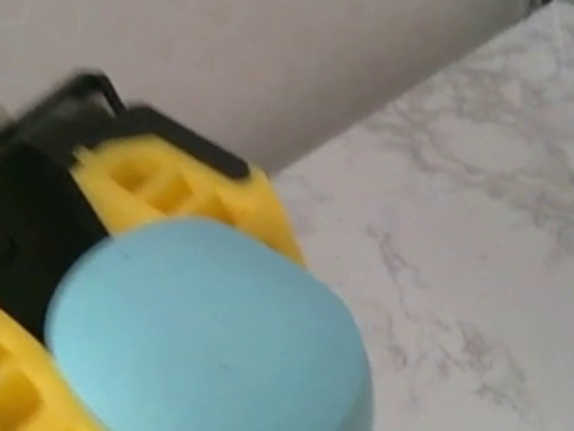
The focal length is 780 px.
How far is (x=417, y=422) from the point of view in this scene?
53.3 centimetres

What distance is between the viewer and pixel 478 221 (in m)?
0.650

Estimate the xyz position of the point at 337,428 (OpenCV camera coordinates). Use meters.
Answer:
(0.007, 0.030, 0.109)

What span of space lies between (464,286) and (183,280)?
0.504 m

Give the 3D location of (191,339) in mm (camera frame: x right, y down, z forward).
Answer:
(-15, 19, 120)

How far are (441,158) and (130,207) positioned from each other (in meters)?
0.595

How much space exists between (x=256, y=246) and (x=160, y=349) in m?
0.026

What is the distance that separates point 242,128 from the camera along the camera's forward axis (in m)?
0.828

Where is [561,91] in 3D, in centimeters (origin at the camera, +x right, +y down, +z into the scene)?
(25.2, -11.4, 73.5)

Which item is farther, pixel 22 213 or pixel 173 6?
pixel 173 6

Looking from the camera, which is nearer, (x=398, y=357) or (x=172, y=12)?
(x=398, y=357)

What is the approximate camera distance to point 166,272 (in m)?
0.130

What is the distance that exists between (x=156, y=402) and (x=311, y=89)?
29.44 inches

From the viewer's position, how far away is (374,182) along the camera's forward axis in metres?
0.735

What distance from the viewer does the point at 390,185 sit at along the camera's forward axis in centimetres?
72.2

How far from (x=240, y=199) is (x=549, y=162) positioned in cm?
56.6

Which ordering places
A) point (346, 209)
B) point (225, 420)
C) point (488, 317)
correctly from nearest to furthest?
1. point (225, 420)
2. point (488, 317)
3. point (346, 209)

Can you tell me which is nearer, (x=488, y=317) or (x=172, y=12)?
(x=488, y=317)

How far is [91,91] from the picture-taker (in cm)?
20.5

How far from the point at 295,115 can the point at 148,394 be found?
2.451 feet

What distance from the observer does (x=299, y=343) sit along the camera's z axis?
4.56 inches

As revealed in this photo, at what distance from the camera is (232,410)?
11.1cm

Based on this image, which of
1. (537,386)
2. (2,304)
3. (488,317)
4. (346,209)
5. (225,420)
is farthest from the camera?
(346,209)
